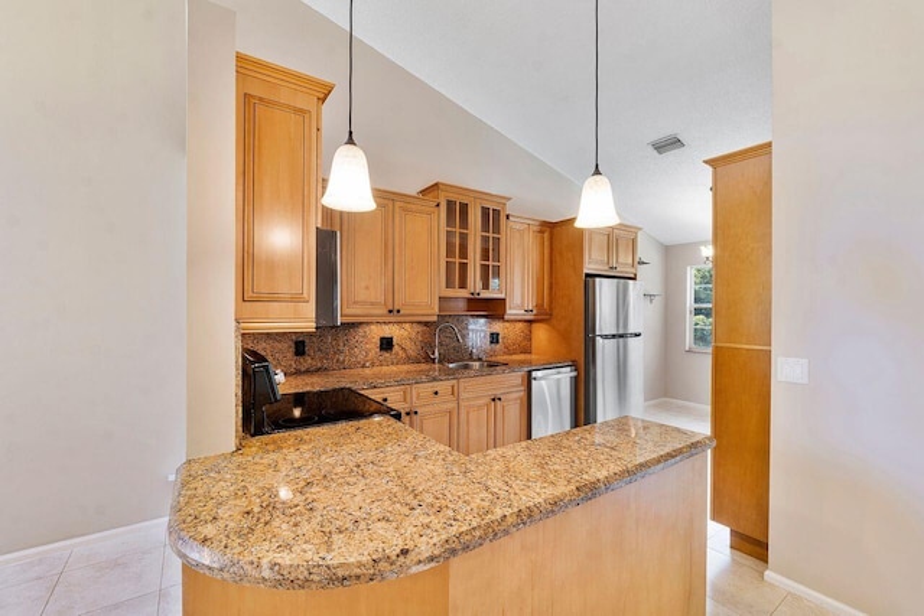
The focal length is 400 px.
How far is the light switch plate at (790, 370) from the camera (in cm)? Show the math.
Endpoints: (775, 370), (808, 370)
Actual size ≈ 16.2 cm
Size in the image = 808 - 775 = 33 px
Depth = focal length × actual size / size in the image = 400 × 16.2 / 33 = 196.4 cm
